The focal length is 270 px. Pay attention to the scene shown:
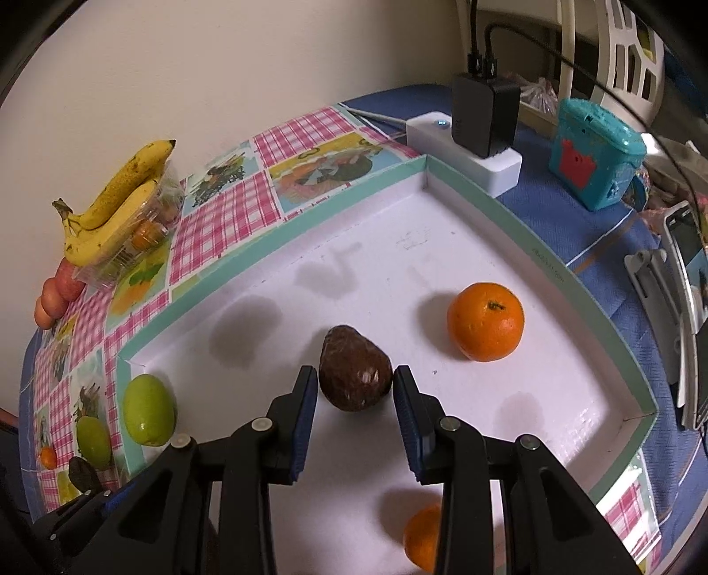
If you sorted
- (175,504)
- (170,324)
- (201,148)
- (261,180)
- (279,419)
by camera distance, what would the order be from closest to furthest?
(175,504) → (279,419) → (170,324) → (261,180) → (201,148)

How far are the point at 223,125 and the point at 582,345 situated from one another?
0.48m

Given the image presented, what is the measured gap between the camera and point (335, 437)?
129mm

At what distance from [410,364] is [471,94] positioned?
18.8 cm

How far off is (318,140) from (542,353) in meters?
0.31

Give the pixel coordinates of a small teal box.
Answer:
(595,153)

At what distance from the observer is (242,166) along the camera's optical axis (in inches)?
11.72

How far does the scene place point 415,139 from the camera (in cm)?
22.5

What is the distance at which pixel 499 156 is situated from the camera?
6.83 inches

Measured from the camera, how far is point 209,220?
245 millimetres

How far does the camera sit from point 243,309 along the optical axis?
0.18 m

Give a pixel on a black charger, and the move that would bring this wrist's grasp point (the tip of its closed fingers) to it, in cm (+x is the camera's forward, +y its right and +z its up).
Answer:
[485, 113], offset (1.0, 9.2, 17.1)

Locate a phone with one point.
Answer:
[686,248]

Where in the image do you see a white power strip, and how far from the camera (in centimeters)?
[459,158], 18.9 centimeters

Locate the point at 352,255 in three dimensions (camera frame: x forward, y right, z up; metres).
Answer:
(0.178, 0.000, 0.032)

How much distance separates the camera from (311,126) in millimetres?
303

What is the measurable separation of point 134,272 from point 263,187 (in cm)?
19.1

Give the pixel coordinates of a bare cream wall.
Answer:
(221,67)

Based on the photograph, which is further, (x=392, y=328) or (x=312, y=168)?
(x=312, y=168)

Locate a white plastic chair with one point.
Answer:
[620,49]

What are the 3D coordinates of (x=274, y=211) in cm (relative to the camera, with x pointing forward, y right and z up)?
(21.6, -6.7, 7.9)

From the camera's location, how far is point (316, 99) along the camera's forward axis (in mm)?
329

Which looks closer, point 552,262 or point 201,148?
point 552,262
